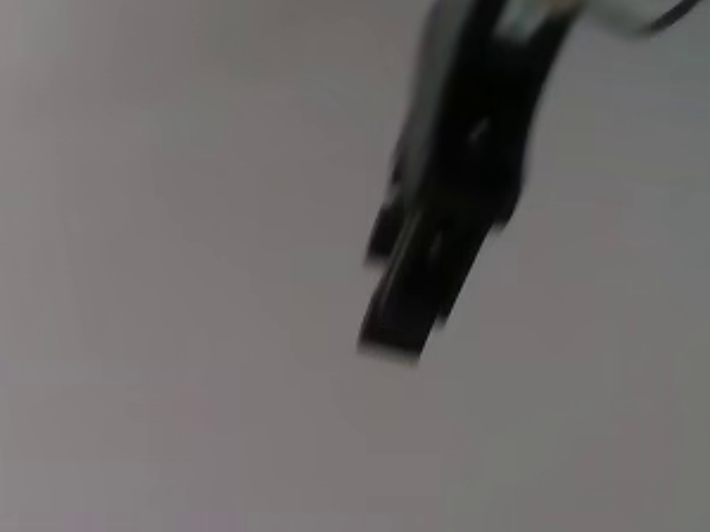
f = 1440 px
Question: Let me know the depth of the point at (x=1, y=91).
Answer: 51.0 cm

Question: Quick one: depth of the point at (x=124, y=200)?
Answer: 45.4 cm

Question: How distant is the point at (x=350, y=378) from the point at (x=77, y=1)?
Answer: 22.2 cm

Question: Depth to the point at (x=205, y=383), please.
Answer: 39.4 cm

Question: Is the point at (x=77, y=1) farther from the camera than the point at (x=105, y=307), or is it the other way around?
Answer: The point at (x=77, y=1)

